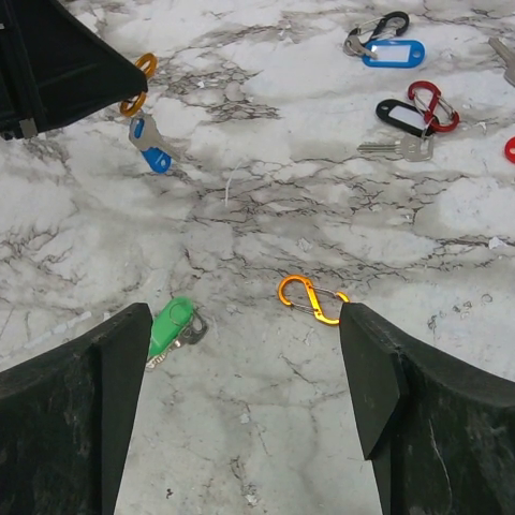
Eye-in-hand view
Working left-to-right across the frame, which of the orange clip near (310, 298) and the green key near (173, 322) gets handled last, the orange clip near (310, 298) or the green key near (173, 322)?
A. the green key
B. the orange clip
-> B. the orange clip
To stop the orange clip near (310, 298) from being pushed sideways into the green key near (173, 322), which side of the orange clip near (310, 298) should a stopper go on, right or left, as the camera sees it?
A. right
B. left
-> B. left
